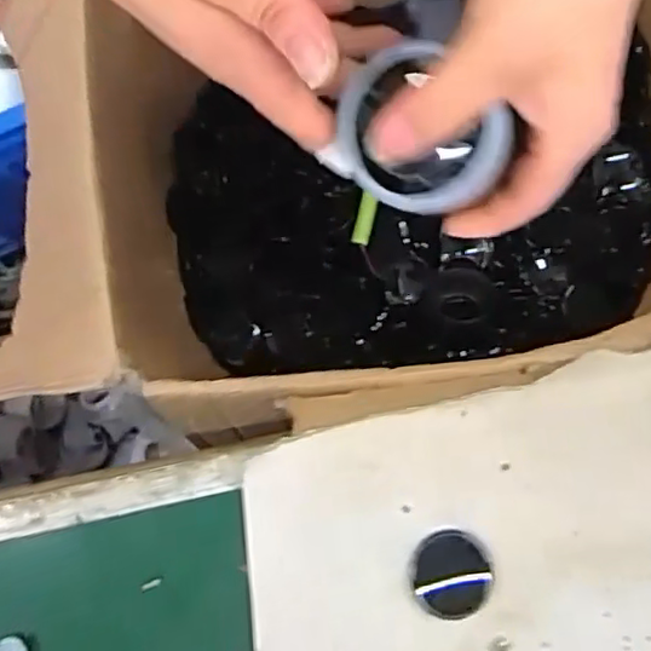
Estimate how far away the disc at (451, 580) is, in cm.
34.8
